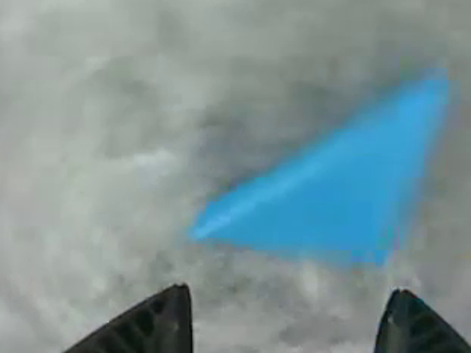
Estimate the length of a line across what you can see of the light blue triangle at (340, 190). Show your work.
True size ≈ 2.4 cm
Edges: (312, 144), (384, 261)
Size in pixels = √((384 − 312)² + (261 − 144)²) = 137 px
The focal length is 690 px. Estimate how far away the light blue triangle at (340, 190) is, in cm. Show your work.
Depth = focal length × true size / size in pixels = 690 × 2.4 / 137 = 12.1 cm
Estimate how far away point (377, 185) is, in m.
0.112
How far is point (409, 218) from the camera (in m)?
0.129
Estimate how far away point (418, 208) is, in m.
0.128
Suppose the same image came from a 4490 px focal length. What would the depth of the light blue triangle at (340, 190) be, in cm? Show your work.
Depth = focal length × true size / size in pixels = 4490 × 2.4 / 137 = 78.7 cm
